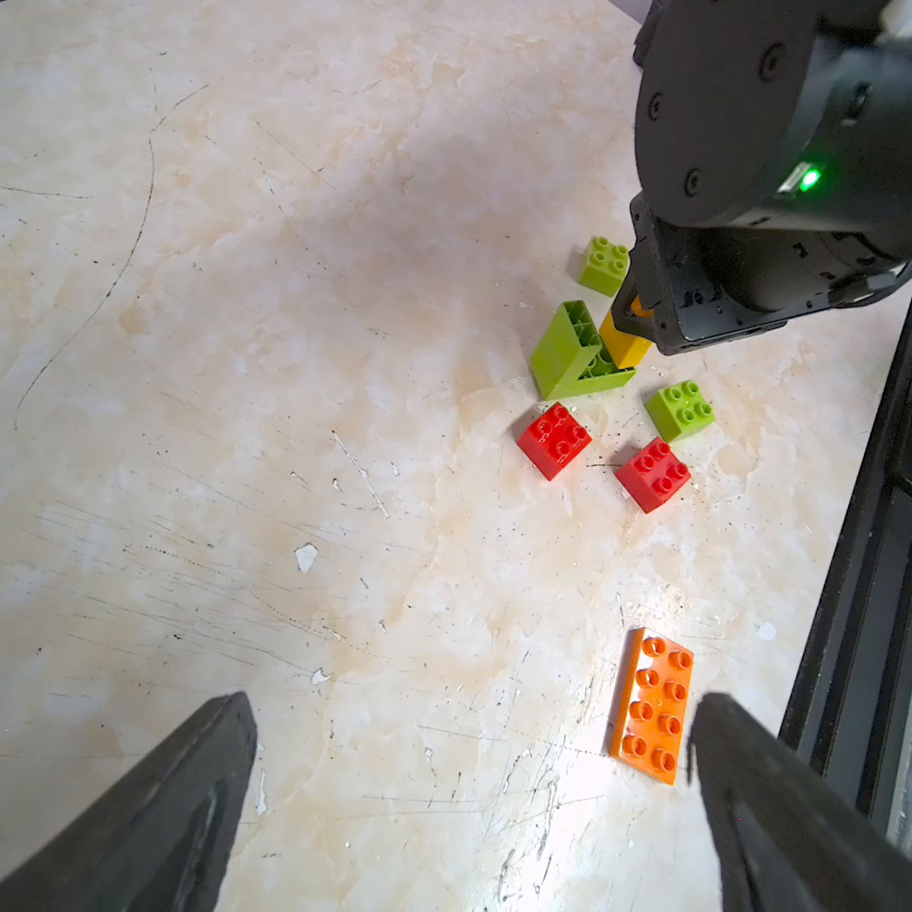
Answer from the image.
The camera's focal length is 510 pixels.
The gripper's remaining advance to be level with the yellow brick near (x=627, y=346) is twenty-four centimetres.
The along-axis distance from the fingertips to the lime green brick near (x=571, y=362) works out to twenty-three centimetres.
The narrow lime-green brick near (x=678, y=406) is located twenty-nine centimetres from the end effector's fingertips.
